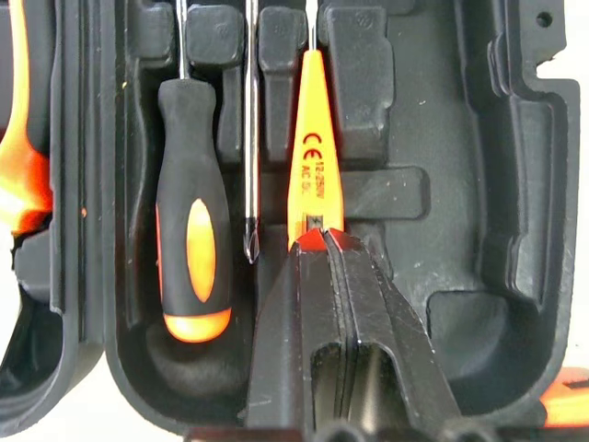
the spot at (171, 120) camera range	4.5 in
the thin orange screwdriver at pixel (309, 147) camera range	4.4 in
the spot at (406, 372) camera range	2.2 in
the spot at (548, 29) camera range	4.2 in
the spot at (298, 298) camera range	2.6 in
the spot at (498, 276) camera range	4.6 in
